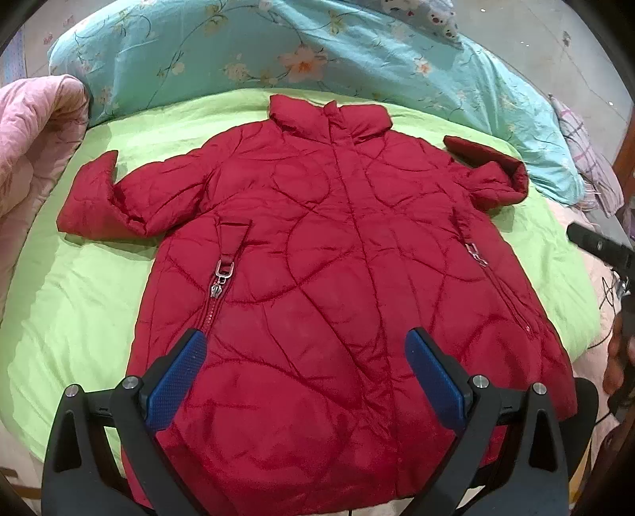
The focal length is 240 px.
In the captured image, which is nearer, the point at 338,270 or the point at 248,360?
the point at 248,360

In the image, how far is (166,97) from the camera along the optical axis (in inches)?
16.36

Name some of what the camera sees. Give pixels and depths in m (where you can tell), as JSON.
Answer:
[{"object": "turquoise floral duvet", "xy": [278, 51], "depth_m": 0.387}, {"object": "pink quilt", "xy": [35, 134]}, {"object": "red quilted jacket", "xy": [317, 245], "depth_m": 0.267}, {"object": "lime green sheet", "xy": [79, 285]}]

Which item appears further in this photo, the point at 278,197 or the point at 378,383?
the point at 278,197

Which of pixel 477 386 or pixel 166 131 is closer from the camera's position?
pixel 477 386

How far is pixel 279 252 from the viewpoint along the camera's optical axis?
0.848 feet

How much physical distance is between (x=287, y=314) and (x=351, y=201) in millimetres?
185

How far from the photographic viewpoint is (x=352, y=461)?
0.484 ft

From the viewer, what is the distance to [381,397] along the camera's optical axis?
0.185 m

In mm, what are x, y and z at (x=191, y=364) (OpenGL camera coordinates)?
(-50, -46, -93)

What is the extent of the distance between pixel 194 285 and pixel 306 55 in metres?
0.519

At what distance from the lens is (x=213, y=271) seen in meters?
0.235

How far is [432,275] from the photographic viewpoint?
24.7 centimetres

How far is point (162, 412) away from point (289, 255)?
20.7 centimetres

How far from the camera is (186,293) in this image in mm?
218

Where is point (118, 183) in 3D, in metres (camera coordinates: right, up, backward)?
(-0.294, 0.119, -0.289)

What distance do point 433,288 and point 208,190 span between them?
296 millimetres

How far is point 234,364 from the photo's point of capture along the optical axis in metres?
0.188
